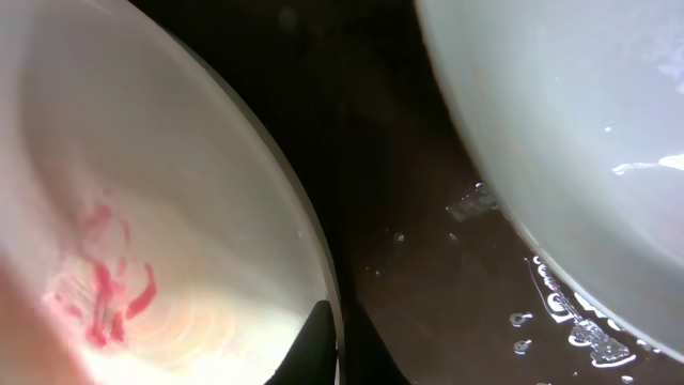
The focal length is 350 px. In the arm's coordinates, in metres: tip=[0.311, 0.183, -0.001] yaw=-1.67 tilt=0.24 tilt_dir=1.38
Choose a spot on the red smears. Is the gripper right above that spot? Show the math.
Red smears: pixel (107, 293)
Spot straight below the gripper: (342, 305)
Offset right in the image ~ -0.087 m
Offset up in the image ~ -0.014 m, ignoring height (the point only appears above the landing spot because of the viewpoint)
Image right, in the arm's axes = (cos(yaw), sin(yaw)) = (cos(-1.67), sin(-1.67)) = (-0.099, -0.995)
Image up, in the arm's axes = (-sin(yaw), cos(yaw)) = (0.995, -0.099)
Move = offset right * image right + offset up * image up = -0.087 * (-0.099, -0.995) + (-0.014) * (0.995, -0.099) = (-0.005, 0.088) m
Goal = tip + move = (0.311, 0.183) + (-0.005, 0.088) = (0.306, 0.271) m
Distance to move = sqrt((-0.005)**2 + 0.088**2) = 0.088 m
Lined up (within 0.02 m)? 0.088 >= 0.02, so no
